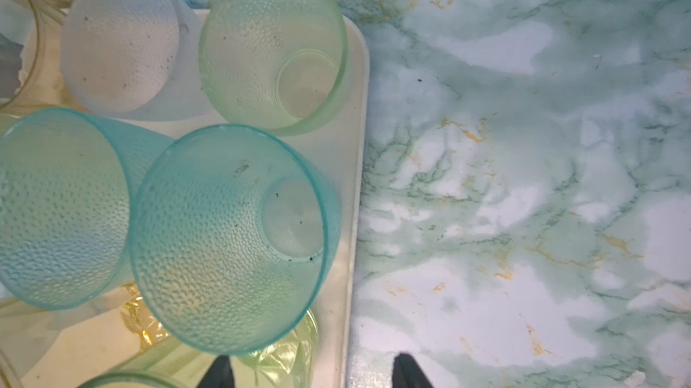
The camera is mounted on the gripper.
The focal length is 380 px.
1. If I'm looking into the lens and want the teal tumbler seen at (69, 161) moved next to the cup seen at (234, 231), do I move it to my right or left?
Left
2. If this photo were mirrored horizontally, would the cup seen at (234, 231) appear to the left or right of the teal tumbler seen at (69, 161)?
Left
